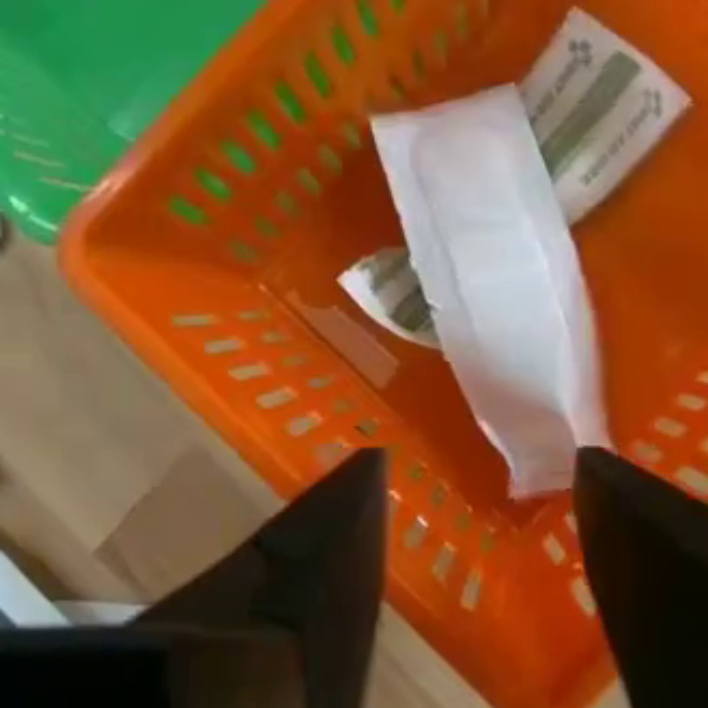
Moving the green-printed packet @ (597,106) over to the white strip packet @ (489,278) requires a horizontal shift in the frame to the left.
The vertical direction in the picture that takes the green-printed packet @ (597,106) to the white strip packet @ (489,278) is down.
